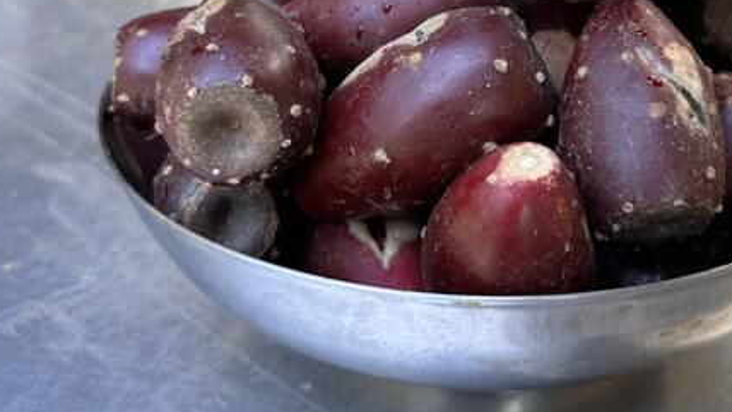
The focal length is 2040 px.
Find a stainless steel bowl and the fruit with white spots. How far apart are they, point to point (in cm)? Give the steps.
Stainless steel bowl: pixel (479, 320), depth ≈ 52.3 cm
Fruit with white spots: pixel (423, 113), depth ≈ 53.2 cm
Gap across the image ≈ 5.4 cm
Depth gap = 53.2 − 52.3 = 0.9 cm
Total distance = √(gap across the image² + depth gap²) = √(5.4² + 0.9²) = 5.5 cm
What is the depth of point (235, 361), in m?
0.596
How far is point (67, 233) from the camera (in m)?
0.644
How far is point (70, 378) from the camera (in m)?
0.588
